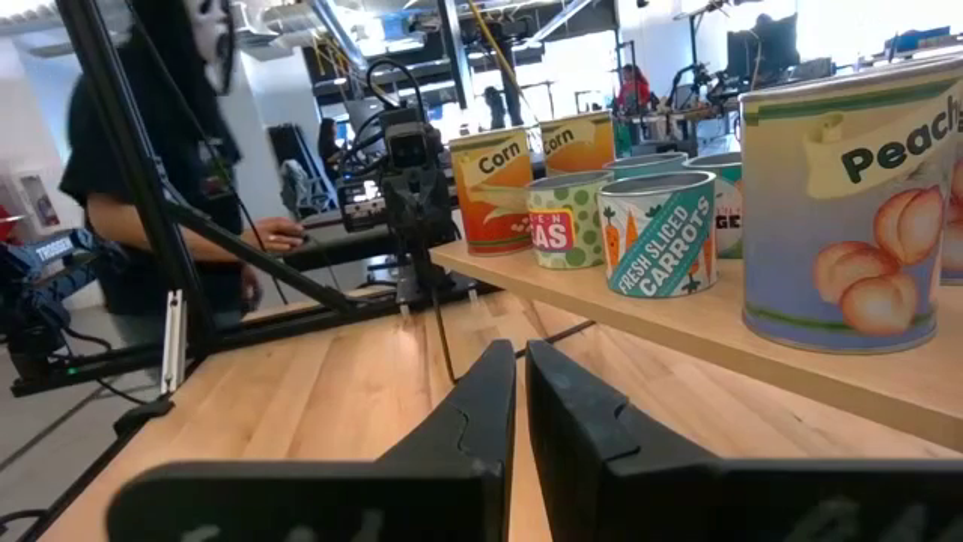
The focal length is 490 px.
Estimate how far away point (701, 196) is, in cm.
25.1
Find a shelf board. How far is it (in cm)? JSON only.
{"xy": [897, 389], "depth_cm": 15.9}
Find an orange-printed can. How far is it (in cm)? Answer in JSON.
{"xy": [577, 136], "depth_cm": 42.8}
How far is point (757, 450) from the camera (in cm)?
34.6
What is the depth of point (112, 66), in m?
0.604
